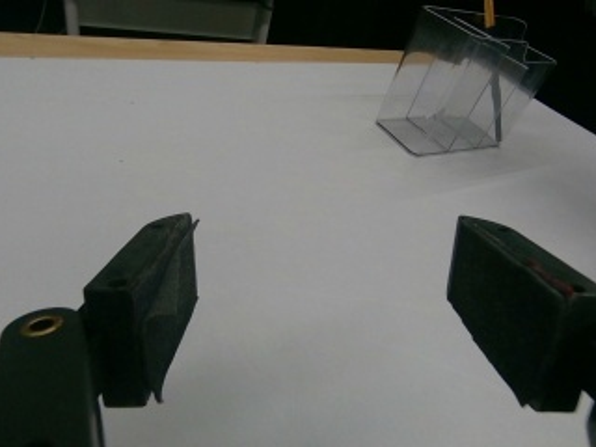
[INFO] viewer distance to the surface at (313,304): 20.4 cm
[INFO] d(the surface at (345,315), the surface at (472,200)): 17.5 cm
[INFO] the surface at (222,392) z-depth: 15.9 cm
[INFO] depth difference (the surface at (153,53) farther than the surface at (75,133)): 16.0 cm
